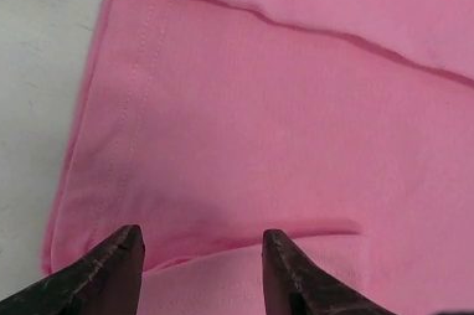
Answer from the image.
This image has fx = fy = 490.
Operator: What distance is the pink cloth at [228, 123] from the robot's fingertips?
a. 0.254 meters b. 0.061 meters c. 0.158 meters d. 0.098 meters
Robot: b
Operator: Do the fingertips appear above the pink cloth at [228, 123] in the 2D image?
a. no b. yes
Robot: a
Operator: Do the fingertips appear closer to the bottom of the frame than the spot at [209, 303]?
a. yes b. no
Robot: b
